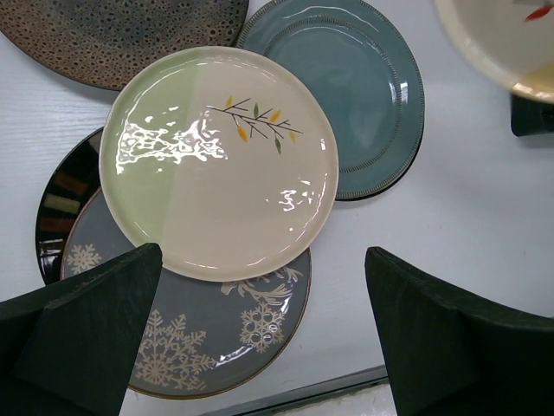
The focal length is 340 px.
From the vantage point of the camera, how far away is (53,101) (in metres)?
0.306

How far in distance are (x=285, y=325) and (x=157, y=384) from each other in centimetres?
11.8

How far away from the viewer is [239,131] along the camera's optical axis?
308 mm

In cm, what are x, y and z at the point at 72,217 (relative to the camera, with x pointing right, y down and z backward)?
(-17.2, 0.4, -28.7)

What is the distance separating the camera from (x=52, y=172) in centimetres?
30.2

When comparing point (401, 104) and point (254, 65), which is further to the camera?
point (401, 104)

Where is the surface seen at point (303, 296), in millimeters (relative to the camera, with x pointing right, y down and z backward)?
(29, 79, -320)

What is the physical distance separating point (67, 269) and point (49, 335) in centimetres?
22.9

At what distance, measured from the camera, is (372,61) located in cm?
37.8

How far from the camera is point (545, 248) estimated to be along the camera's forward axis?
46.2 cm

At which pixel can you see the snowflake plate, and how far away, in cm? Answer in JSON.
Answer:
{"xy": [216, 334], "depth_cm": 30.3}

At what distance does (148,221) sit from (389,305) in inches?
8.79

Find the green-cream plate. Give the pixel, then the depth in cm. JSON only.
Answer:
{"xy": [216, 165], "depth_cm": 30.1}

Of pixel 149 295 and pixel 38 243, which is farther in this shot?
pixel 38 243

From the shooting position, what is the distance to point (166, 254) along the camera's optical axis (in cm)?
28.5

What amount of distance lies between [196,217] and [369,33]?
0.914 ft

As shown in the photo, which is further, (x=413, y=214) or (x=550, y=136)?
(x=550, y=136)

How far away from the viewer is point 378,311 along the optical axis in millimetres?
130

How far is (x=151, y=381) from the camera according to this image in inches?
10.85
